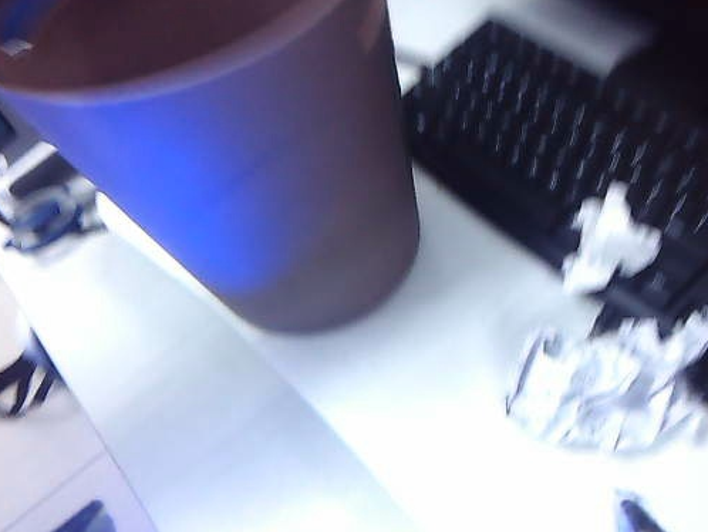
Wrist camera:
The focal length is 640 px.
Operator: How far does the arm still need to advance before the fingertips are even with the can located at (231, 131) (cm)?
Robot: 20.5 cm ahead.
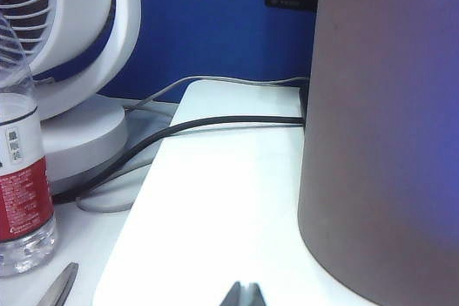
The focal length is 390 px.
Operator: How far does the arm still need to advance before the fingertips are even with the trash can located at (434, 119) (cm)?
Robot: 10.3 cm ahead.
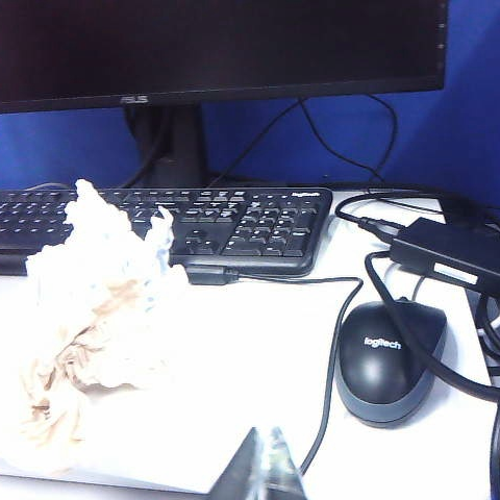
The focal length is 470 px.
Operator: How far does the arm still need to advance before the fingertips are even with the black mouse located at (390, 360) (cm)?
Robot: 11.9 cm ahead.
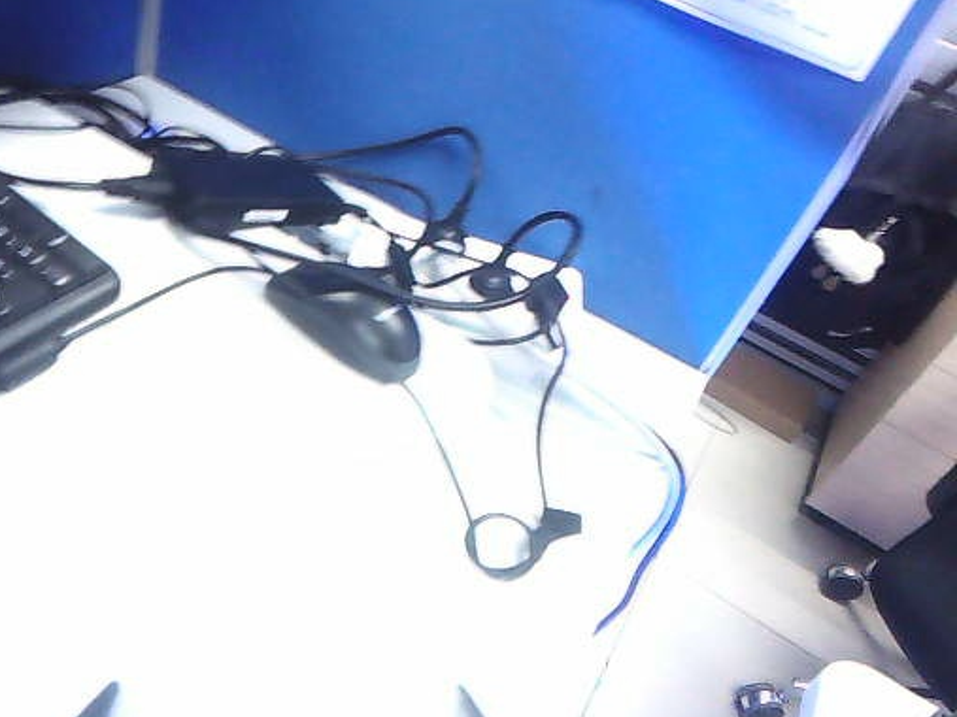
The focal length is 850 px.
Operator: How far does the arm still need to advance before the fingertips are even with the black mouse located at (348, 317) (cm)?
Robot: 37.9 cm ahead.
